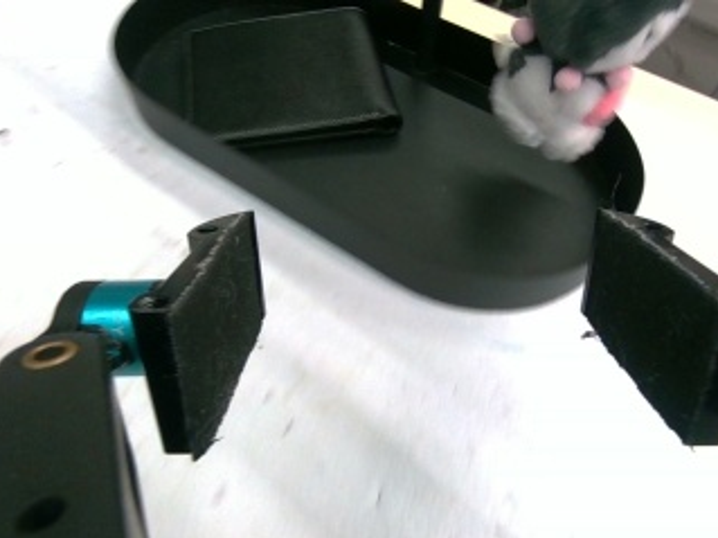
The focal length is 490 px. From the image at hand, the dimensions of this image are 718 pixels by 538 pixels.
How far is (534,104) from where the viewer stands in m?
0.214

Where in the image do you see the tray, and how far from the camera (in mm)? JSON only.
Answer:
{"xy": [471, 284], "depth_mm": 196}

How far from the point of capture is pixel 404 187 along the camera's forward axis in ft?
0.816

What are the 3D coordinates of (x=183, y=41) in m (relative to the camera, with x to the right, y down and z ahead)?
(-0.106, -0.137, 0.300)

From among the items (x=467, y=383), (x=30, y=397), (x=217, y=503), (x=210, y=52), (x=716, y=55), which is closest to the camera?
(x=30, y=397)

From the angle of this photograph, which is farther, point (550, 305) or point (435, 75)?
point (435, 75)

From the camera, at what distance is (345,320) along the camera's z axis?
20.9 centimetres

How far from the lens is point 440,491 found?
173mm

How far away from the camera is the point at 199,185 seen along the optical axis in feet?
0.814

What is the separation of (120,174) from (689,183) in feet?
1.000

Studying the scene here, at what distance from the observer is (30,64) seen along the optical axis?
29.9 centimetres

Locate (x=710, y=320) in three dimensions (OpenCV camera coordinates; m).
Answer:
(0.055, 0.008, 0.073)

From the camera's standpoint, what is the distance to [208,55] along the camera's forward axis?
28.4 centimetres

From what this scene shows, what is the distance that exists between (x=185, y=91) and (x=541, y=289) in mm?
217

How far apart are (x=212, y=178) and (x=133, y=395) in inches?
4.43

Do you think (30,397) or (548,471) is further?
(548,471)

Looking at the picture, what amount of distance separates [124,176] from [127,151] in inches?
0.71

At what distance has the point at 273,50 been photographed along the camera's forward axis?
0.933ft
